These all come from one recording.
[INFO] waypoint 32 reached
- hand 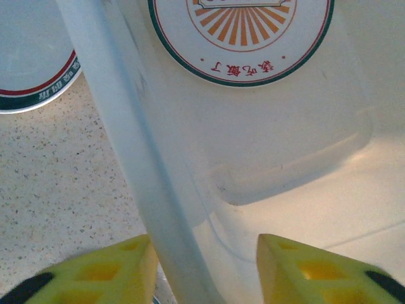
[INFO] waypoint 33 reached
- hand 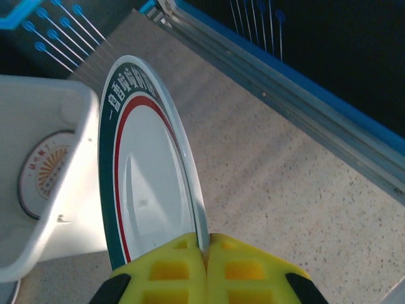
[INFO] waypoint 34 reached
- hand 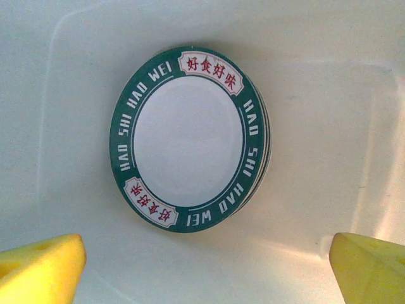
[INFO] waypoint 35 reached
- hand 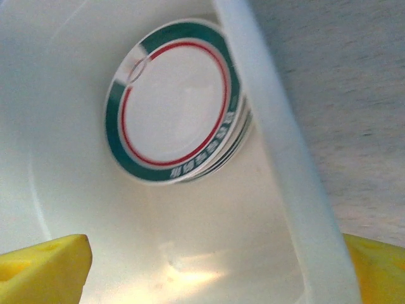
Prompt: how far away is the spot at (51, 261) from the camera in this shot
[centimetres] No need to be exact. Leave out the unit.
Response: 7

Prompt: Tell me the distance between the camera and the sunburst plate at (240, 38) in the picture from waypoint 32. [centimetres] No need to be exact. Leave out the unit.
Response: 25

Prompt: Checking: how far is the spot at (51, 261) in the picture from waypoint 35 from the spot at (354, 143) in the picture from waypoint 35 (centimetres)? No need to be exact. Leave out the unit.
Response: 25

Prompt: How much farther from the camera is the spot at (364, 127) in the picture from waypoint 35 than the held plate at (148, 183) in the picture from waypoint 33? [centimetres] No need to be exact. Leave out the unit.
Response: 6

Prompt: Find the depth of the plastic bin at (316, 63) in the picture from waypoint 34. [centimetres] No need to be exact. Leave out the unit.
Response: 24

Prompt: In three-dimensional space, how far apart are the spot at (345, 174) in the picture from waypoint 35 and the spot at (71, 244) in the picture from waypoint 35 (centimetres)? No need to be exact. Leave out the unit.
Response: 23

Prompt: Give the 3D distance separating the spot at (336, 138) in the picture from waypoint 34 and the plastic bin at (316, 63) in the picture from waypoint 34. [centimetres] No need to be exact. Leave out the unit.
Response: 7

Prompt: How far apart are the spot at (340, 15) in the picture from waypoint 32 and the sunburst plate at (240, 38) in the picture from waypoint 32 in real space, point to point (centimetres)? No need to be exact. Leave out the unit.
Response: 11

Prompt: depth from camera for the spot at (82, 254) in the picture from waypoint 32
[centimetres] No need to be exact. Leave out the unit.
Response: 26

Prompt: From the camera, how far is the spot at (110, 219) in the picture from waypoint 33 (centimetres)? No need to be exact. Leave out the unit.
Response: 20

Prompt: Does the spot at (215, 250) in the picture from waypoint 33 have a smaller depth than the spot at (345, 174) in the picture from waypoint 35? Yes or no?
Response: Yes

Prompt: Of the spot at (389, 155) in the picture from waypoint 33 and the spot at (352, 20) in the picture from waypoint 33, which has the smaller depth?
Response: spot at (352, 20) in the picture from waypoint 33

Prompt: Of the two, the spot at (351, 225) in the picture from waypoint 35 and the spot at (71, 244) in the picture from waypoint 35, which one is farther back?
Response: spot at (351, 225) in the picture from waypoint 35

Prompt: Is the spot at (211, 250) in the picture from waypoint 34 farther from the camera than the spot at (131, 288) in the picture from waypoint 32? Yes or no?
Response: Yes

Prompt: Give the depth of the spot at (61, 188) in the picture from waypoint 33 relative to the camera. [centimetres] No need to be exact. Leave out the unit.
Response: 25

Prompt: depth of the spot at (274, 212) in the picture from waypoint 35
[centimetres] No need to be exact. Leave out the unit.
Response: 26

